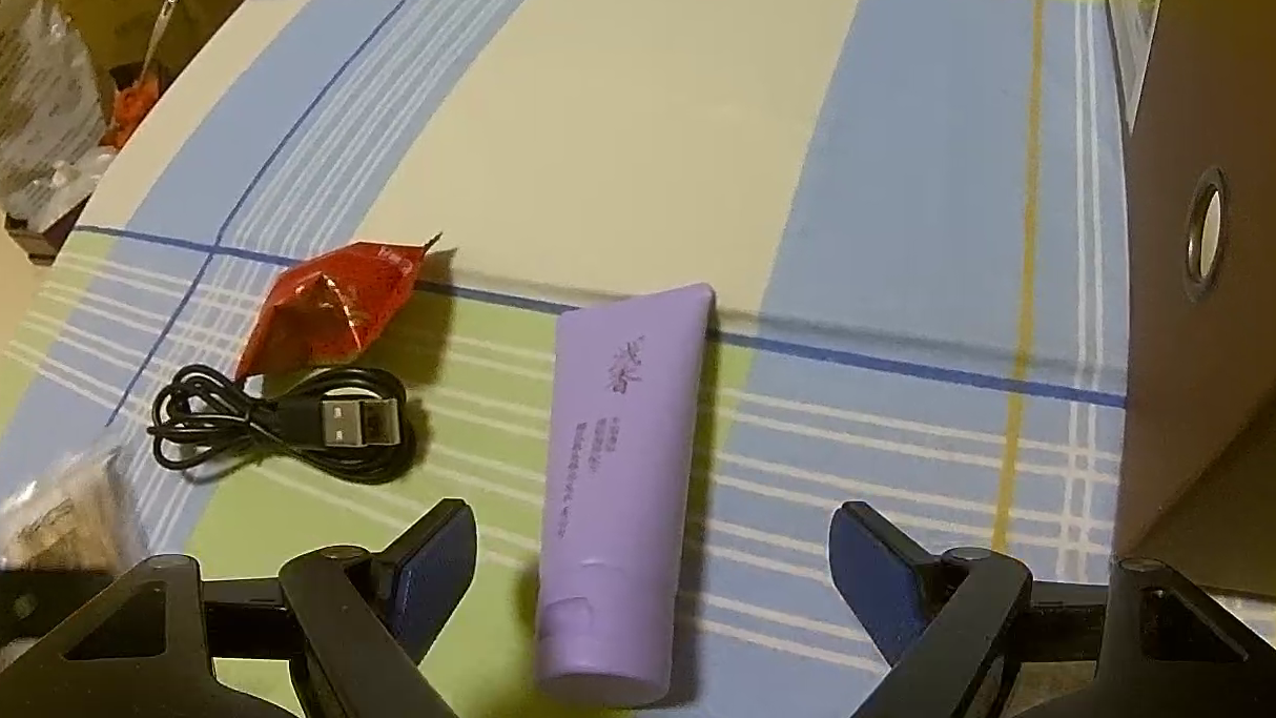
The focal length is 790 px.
(1) Quick one: tapping the tube to move it nearer the red foil packet at pixel x=330, y=304. left or right side, as seen in the image?
Solution: right
(2) Once the picture is given a quarter turn to the right, is the tube positioned lower or higher than the red foil packet at pixel x=330, y=304?
Solution: lower
